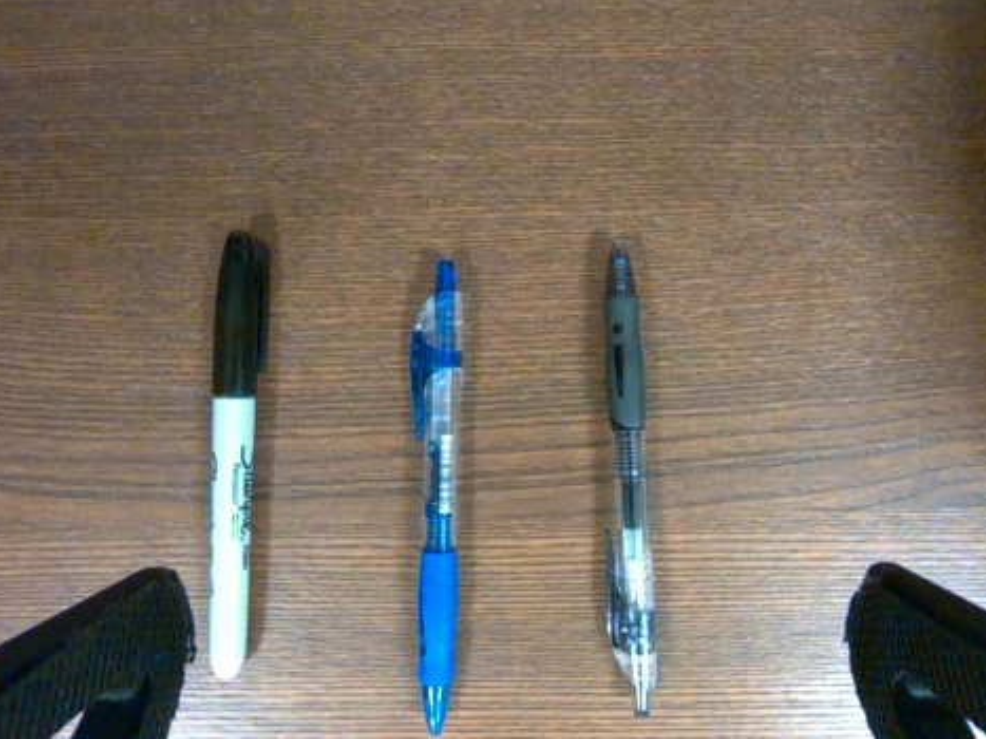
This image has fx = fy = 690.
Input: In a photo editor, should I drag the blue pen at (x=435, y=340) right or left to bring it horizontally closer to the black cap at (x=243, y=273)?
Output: left
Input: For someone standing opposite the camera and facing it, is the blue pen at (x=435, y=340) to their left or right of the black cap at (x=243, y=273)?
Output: left
